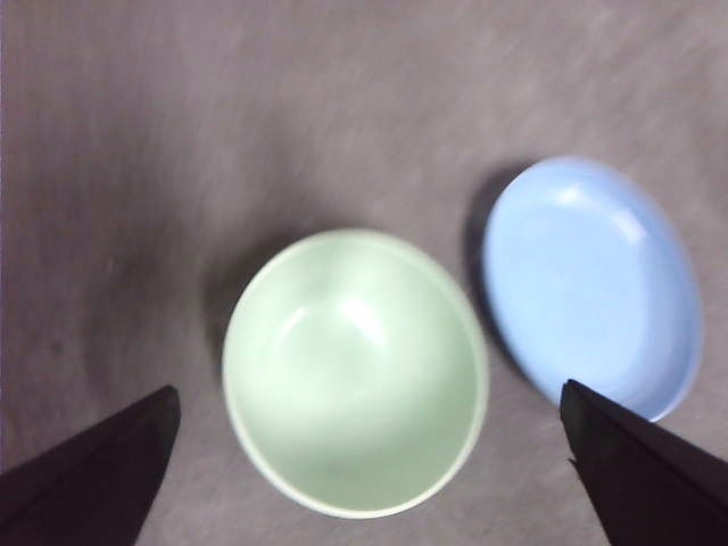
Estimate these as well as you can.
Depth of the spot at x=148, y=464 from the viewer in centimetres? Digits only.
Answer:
10.7
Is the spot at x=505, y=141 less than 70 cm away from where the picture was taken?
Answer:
Yes.
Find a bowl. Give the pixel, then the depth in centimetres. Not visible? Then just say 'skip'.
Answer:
x=354, y=373, 30.4 cm
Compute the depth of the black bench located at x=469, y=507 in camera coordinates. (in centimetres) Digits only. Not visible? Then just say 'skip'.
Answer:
skip
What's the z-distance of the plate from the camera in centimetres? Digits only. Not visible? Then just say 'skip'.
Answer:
40.0
